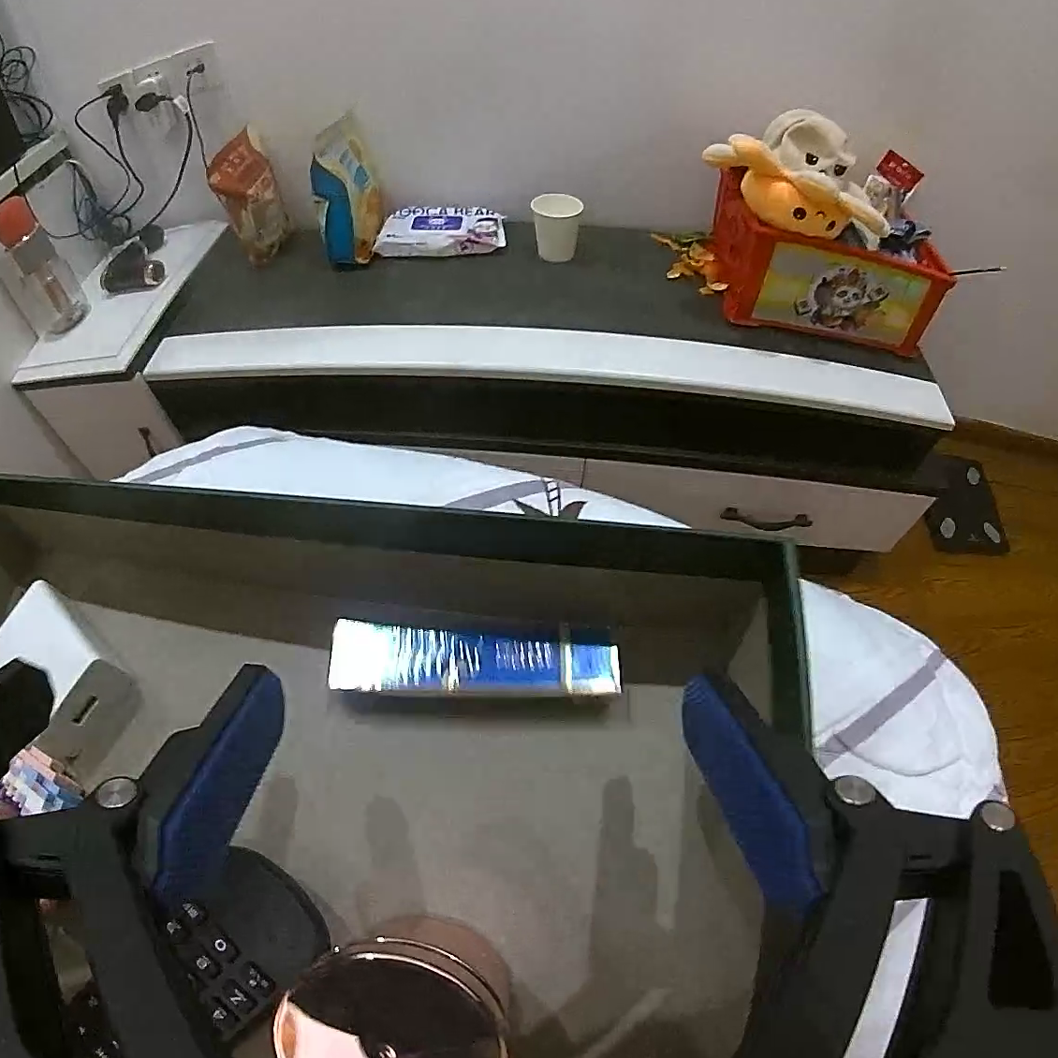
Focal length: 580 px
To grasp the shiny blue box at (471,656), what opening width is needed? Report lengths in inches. 0.7 in.
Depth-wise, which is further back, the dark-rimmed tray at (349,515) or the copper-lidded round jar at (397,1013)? The dark-rimmed tray.
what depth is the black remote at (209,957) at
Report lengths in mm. 107 mm.
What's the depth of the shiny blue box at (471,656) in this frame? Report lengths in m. 0.156 m.
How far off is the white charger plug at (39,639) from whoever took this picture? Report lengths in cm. 15.2 cm.
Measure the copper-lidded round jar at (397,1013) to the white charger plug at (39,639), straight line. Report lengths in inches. 6.4 in.
